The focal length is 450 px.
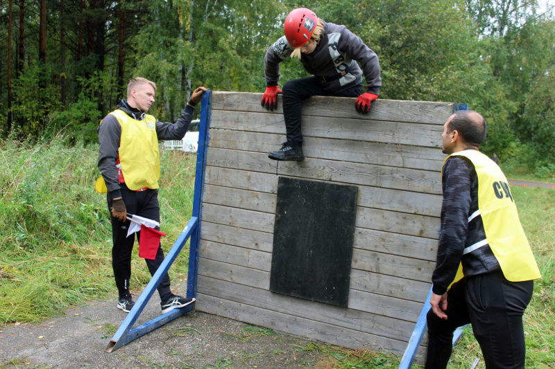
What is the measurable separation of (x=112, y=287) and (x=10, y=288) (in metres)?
0.92

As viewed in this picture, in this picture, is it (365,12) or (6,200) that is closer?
(6,200)

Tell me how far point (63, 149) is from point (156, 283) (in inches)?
202

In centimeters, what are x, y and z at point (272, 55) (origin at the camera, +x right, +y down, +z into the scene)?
(-4, -101, 350)

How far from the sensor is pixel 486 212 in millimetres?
2139

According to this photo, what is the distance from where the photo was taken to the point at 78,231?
5598 mm

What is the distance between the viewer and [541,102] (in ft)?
84.1

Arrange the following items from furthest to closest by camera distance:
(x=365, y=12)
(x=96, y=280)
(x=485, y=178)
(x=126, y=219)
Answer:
(x=365, y=12) → (x=96, y=280) → (x=126, y=219) → (x=485, y=178)

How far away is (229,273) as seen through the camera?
13.1ft

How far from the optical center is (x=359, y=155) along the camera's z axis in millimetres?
3428

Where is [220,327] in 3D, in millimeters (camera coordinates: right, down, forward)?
(-489, 1221, 3848)

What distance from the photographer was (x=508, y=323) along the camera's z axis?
81.1 inches

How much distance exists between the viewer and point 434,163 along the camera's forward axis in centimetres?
318

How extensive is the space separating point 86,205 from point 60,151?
203cm

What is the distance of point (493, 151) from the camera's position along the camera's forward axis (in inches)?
1083

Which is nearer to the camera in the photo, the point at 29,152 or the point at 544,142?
the point at 29,152

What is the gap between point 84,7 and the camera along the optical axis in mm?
21531

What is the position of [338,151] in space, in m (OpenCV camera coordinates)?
(0.48, -0.25, 3.50)

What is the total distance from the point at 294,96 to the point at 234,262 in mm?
1535

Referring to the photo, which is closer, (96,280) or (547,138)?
(96,280)

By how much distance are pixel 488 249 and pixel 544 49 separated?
3147 centimetres

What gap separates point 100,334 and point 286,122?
2251mm

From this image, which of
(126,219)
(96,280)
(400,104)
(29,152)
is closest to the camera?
(400,104)
